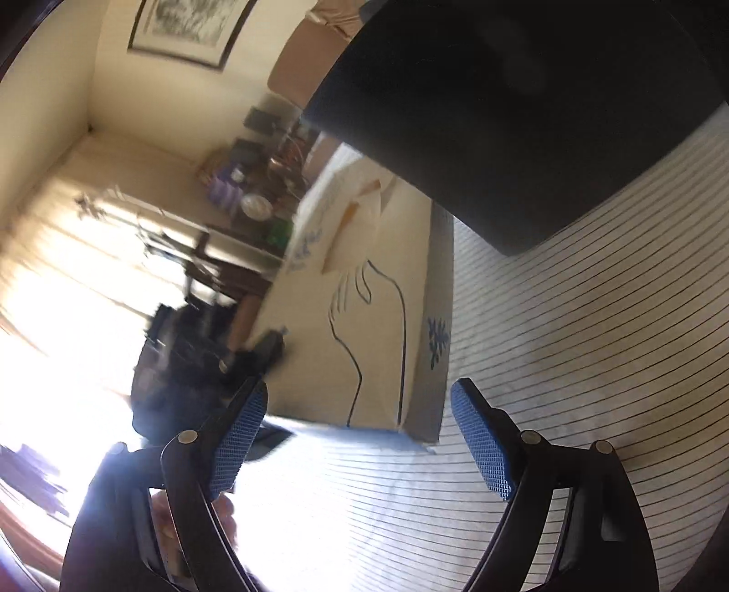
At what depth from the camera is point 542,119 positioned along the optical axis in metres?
0.071

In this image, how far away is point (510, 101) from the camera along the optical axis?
6.9cm

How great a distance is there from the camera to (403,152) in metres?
0.095

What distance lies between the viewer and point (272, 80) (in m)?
1.263

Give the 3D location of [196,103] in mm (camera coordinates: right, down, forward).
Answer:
(-1176, -1441, 1408)

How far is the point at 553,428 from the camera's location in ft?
0.269

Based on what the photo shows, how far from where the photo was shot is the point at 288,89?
4.233 ft

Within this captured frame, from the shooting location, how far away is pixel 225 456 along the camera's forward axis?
2.62 inches

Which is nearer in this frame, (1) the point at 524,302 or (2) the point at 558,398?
(2) the point at 558,398

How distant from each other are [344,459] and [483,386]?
12.8 cm

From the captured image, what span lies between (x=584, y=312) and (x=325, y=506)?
22.5 centimetres

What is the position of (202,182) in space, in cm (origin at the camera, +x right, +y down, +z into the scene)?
(-118.3, -91.1, 177.4)

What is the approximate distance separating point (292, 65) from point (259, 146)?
0.667m

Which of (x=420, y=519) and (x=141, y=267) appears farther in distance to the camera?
(x=141, y=267)

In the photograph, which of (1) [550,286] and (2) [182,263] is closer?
(1) [550,286]

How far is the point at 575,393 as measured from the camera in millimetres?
80

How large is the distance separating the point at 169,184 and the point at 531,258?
2316mm

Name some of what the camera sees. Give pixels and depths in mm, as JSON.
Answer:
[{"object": "black box", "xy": [524, 114], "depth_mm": 71}]
